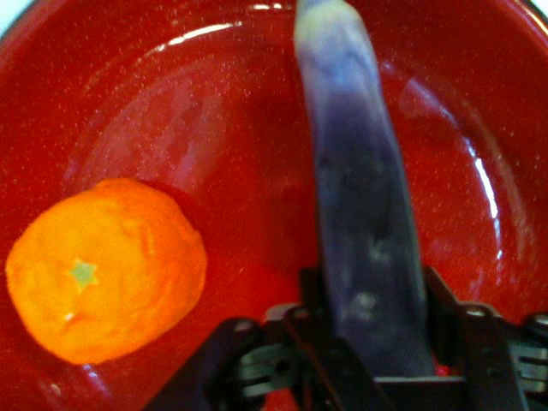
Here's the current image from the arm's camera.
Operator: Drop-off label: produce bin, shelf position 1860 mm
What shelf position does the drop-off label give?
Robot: The label gives a shelf position of 1860 mm.
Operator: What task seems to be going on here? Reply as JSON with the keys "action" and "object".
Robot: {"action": "picking up or placing", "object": "long purple eggplant"}
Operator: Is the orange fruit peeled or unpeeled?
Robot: The orange fruit is unpeeled.
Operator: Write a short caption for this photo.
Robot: A robot gripper reaches around a long purple eggplant next to an orange citrus fruit in a shiny red dish.
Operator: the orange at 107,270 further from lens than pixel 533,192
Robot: no
